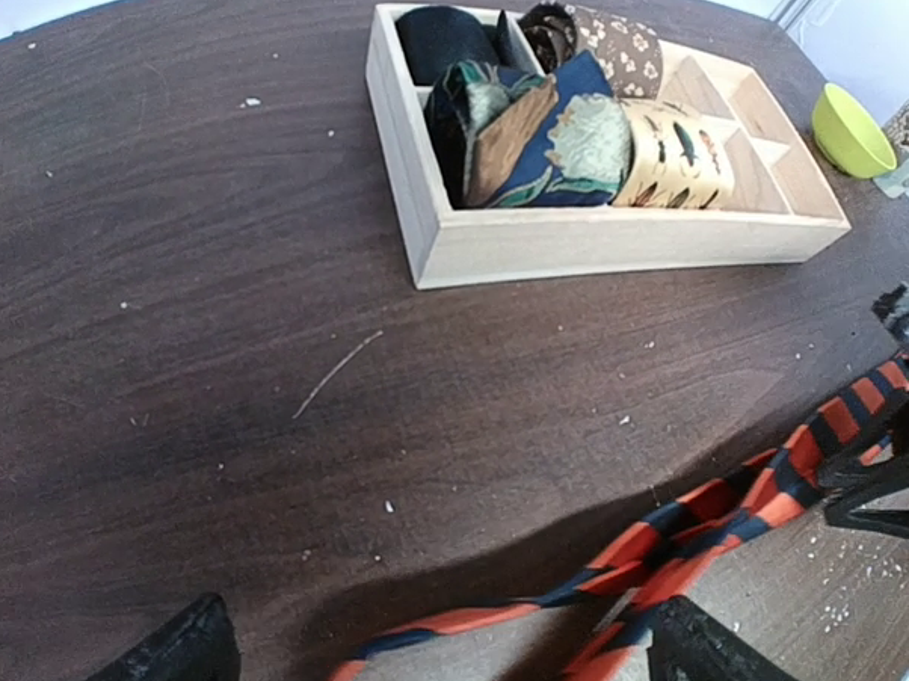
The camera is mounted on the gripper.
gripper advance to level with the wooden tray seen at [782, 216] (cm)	20.2
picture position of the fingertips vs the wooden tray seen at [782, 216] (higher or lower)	lower
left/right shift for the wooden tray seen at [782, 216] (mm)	202 to the right
